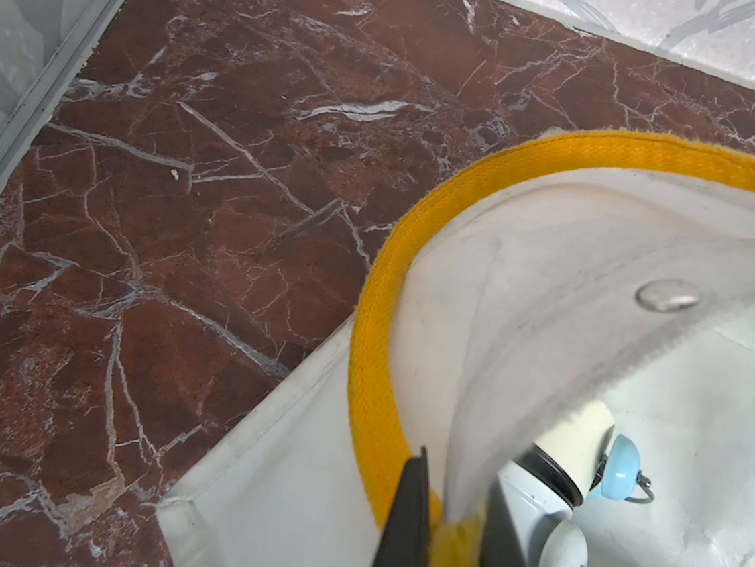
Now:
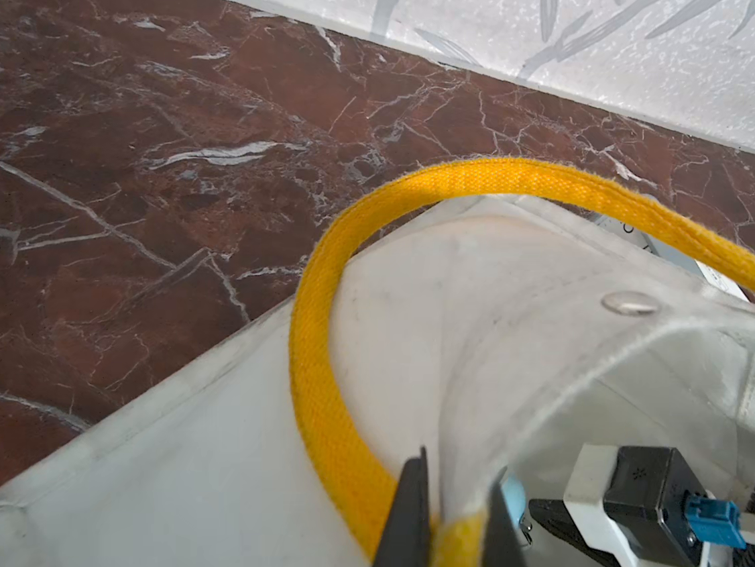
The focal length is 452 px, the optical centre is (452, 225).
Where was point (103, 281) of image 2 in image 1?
[255, 218]
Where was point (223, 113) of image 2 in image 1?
[362, 69]
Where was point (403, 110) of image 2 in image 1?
[532, 77]
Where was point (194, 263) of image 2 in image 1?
[329, 211]
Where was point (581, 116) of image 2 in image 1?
[729, 97]
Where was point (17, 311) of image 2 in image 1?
[190, 235]
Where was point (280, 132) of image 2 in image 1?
[412, 92]
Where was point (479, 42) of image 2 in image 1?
[620, 7]
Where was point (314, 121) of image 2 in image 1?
[444, 84]
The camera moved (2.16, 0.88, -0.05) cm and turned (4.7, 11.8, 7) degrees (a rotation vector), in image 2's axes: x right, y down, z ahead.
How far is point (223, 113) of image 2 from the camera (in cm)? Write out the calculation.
Match in image 1: (362, 69)
Lens distortion: small, but non-square pixels can throw off triangulation
Depth by eye ≈ 40.3 cm
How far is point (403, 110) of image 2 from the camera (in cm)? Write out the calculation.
Match in image 1: (532, 77)
Lens distortion: small, but non-square pixels can throw off triangulation
Depth by eye ≈ 48.7 cm
